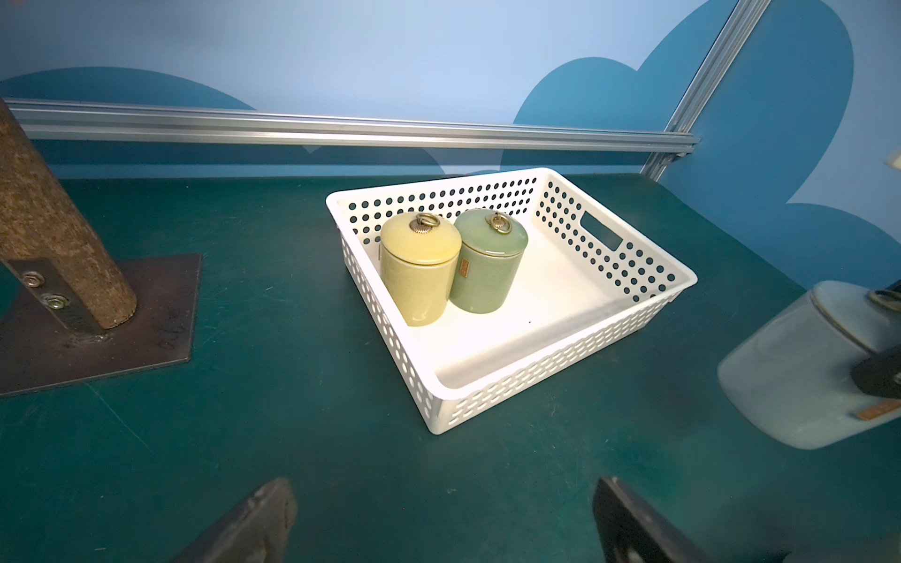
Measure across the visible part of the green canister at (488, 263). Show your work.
Actual span ≈ 10.4 cm
Endpoints: (486, 312), (492, 210)
Apparent span = √((492 − 486)² + (312 − 210)²) = 102 px
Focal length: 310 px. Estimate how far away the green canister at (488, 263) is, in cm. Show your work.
Distance from the camera = focal length × actual span / apparent span = 310 × 10.4 / 102 = 31.6 cm
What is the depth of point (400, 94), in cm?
48.4
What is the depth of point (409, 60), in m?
0.461
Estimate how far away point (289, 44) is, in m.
0.409
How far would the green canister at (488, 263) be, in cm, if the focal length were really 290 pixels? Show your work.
Distance from the camera = focal length × actual span / apparent span = 290 × 10.4 / 102 = 29.6 cm
